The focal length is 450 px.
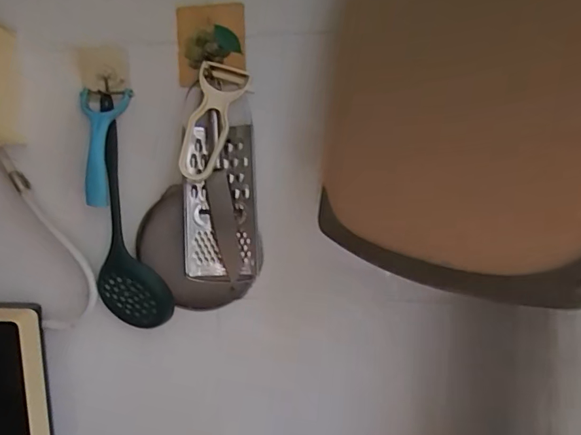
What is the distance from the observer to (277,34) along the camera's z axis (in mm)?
458

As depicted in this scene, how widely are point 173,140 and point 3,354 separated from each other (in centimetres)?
31.4

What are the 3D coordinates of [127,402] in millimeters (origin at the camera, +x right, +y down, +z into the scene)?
(-234, 266, 617)

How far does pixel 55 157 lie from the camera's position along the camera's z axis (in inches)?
21.33

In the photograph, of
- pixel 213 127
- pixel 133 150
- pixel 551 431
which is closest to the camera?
pixel 551 431

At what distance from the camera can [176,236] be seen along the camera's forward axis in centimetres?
50.1

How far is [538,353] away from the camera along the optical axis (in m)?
0.500

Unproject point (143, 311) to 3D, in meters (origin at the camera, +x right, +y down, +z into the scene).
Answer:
(-0.174, 0.112, 0.511)

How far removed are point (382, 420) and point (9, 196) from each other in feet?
1.949

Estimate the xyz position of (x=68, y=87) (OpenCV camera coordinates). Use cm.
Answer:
(-26.7, -15.7, 51.0)

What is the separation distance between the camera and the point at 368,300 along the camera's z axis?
0.560 metres

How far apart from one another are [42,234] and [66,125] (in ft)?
0.632

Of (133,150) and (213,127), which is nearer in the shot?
(213,127)

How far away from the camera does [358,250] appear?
1.243 ft

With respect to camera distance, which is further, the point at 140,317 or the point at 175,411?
the point at 175,411

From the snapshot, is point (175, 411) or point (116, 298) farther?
point (175, 411)

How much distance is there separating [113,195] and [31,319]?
0.595 feet

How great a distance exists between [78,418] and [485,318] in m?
0.551

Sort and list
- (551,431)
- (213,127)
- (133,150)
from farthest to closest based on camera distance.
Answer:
(133,150)
(213,127)
(551,431)

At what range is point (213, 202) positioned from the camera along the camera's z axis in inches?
19.07

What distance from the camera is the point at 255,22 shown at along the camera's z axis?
0.454 meters

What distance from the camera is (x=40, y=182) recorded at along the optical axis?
54.6 cm

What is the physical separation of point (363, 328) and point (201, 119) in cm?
32.1
